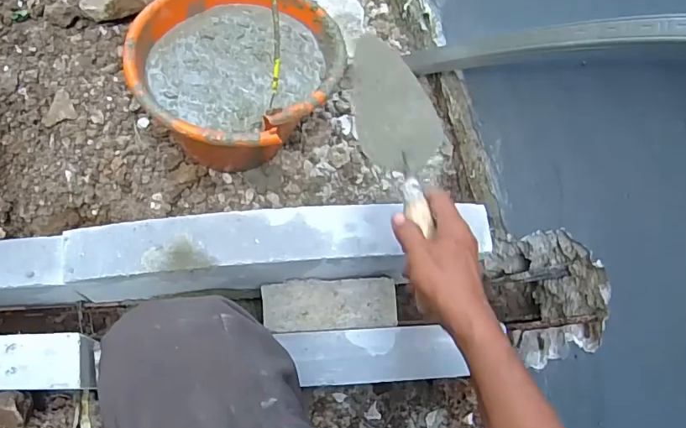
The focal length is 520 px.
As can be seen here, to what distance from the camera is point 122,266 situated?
628 millimetres

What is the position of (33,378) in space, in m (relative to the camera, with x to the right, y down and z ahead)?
(-0.395, 0.198, 0.554)

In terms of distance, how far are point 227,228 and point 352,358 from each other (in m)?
0.243

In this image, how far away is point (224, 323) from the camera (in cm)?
45.6

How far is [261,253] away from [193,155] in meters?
0.220

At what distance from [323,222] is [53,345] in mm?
396

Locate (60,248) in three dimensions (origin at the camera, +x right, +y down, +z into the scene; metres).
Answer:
(-0.377, 0.033, 0.628)

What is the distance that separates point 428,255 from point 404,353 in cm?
28.2

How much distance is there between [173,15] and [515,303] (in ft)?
2.294

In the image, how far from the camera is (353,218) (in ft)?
2.342

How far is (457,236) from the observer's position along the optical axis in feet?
1.582

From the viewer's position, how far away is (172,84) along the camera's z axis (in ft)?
2.142

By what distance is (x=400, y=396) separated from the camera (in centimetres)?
83.1

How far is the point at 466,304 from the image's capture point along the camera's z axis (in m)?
0.449

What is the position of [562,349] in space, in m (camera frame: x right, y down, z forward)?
(0.308, 0.161, 0.650)

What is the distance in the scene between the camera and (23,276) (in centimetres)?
62.7

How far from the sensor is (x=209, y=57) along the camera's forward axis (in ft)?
2.231

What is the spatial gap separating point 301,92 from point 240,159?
0.534 ft
